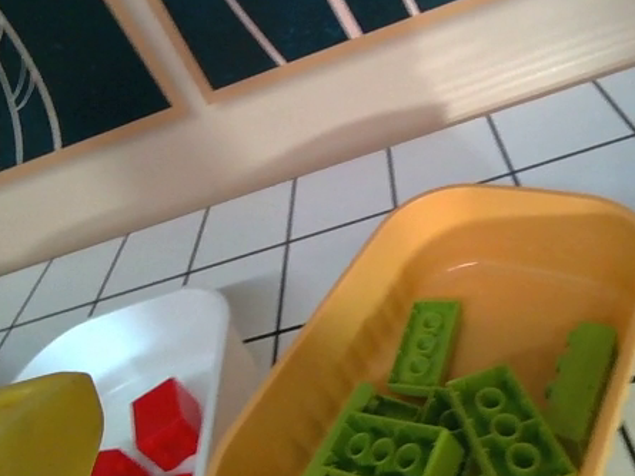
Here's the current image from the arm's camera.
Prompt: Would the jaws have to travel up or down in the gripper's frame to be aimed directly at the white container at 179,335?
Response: down

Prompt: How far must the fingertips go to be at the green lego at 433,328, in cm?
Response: 25.8cm

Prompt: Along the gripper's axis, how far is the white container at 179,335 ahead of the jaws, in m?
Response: 0.245m

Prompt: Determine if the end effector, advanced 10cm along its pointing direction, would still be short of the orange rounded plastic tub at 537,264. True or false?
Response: true

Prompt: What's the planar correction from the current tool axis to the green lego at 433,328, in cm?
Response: 4.1cm to the right and 15.5cm down

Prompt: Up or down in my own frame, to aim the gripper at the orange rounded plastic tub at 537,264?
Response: down

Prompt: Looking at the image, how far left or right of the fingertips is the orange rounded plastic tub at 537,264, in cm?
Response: 10.9cm to the right

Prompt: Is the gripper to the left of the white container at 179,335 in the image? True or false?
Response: false

